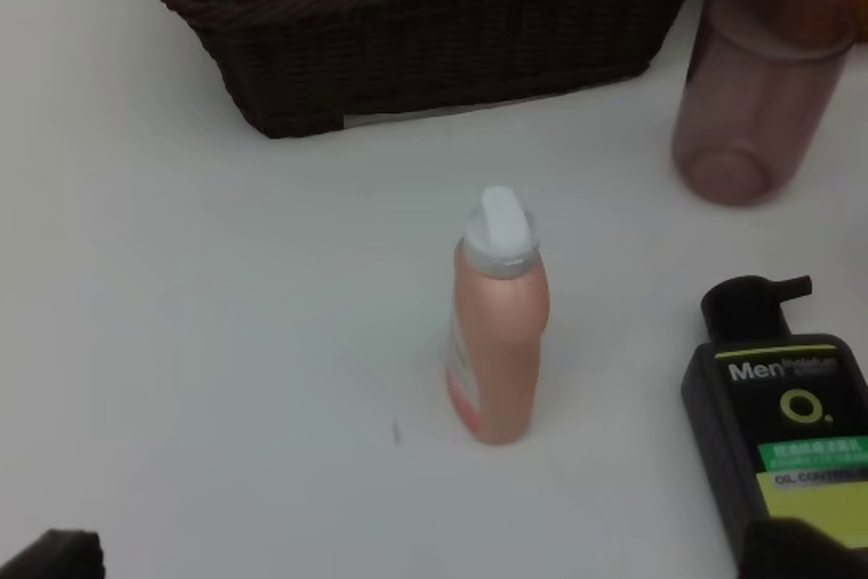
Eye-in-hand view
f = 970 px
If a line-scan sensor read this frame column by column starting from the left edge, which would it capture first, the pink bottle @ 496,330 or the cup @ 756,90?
The pink bottle.

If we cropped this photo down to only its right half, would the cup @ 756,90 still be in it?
Yes.

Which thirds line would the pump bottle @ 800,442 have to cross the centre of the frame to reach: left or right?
Left.

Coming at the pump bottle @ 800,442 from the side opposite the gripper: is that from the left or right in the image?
Right.

